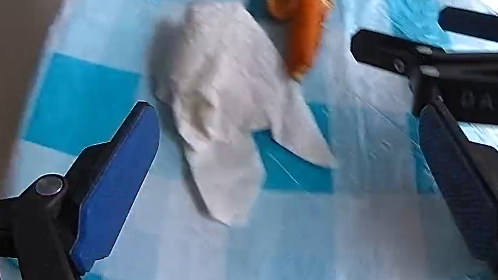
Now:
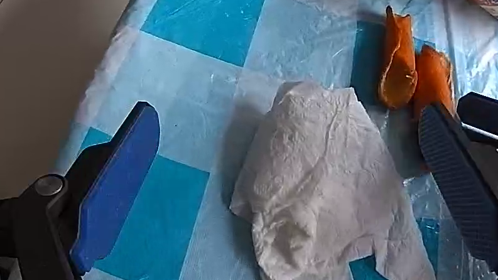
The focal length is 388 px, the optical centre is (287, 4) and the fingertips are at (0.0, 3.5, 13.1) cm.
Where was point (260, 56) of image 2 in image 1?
out of view
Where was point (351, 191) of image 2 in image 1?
[245, 76]
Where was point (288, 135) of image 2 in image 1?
[191, 36]
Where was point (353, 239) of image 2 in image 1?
[251, 114]
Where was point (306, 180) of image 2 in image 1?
[207, 65]
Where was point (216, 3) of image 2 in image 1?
out of view
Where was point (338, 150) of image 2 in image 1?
[231, 44]
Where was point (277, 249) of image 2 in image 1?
[193, 123]
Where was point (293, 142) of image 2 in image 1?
[195, 40]
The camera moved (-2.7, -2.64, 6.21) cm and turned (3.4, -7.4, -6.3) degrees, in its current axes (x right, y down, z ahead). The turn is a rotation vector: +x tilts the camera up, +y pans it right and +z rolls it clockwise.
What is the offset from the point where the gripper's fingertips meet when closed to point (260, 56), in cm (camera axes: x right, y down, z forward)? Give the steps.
Match in image 1: out of view, so can't triangulate
Depth: about 19.3 cm
Right of the camera = (x - centre x) * depth / focal length = (260 - 287) * 19.3 / 388 = -1.3 cm
Down from the camera = (y - centre y) * depth / focal length = (56 - 4) * 19.3 / 388 = 2.6 cm
Offset = (right, down, depth) - fingertips = (-1.3, 2.6, 19.3) - (0.0, 3.5, 13.1) = (-1.3, -0.9, 6.2) cm
Between the fingers? no
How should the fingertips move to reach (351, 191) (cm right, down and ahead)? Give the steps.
Match in image 1: (245, 76)
Lens distortion: too large to triangulate
Depth: about 14.5 cm
Right of the camera: about 2.6 cm
Down from the camera: about 7.7 cm
Offset = (right, down, depth) - fingertips = (2.6, 7.7, 14.5) - (0.0, 3.5, 13.1) = (2.6, 4.2, 1.4) cm
Between the fingers? no
